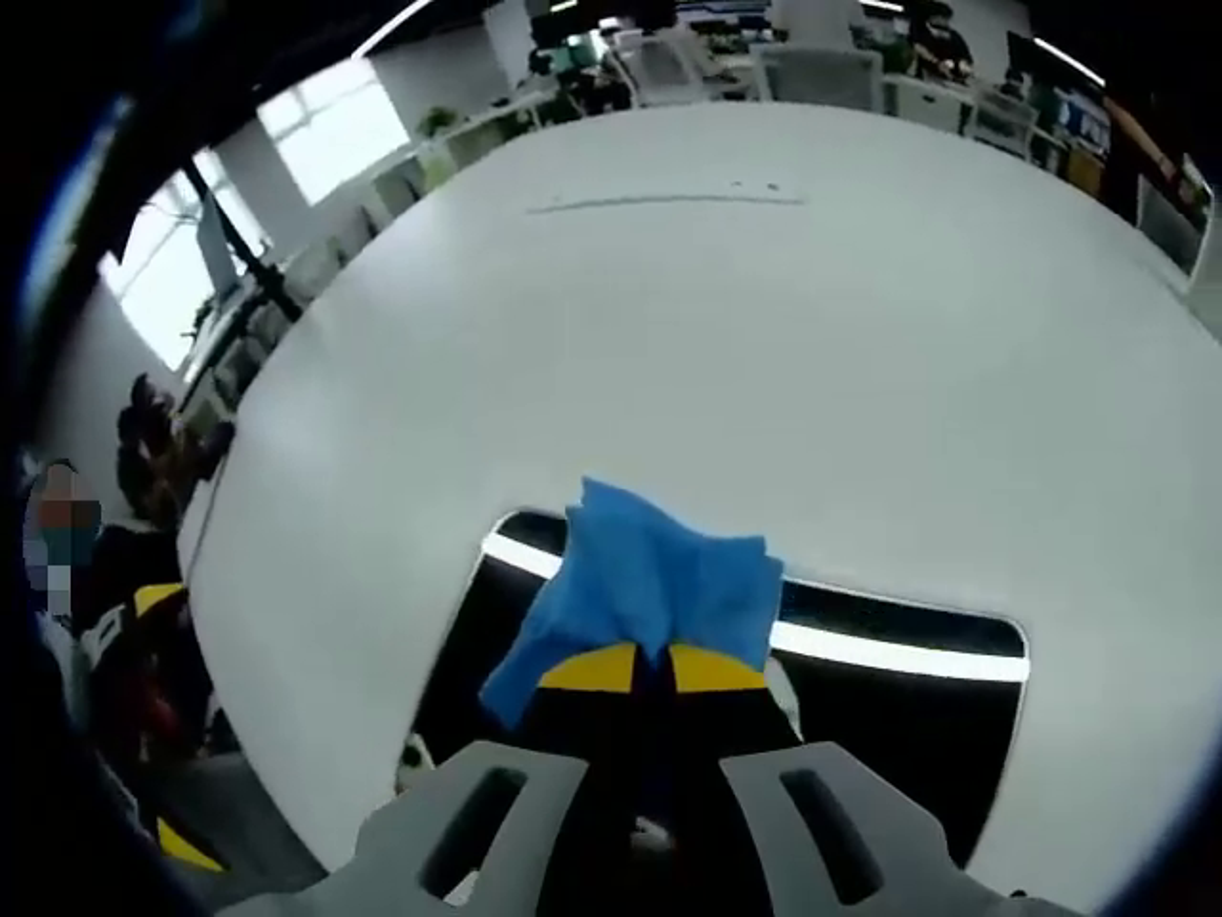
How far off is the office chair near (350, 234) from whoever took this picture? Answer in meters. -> 3.07 meters
